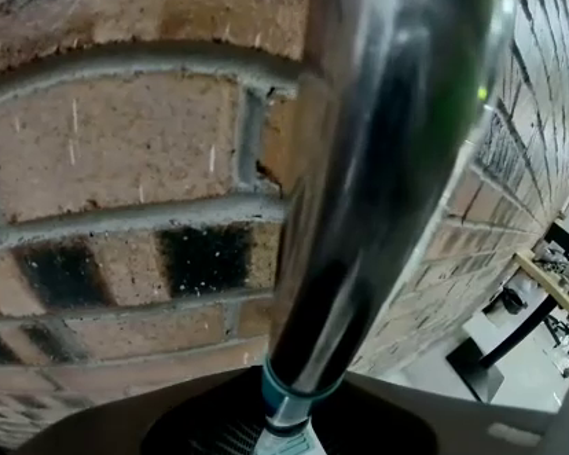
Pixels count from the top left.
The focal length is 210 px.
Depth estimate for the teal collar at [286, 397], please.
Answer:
approx. 6.0 cm
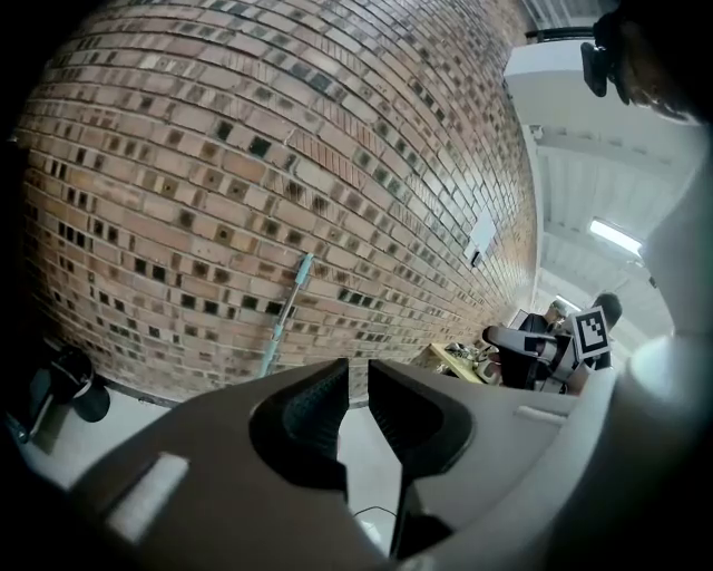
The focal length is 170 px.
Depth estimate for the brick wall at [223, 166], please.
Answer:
approx. 29.6 cm
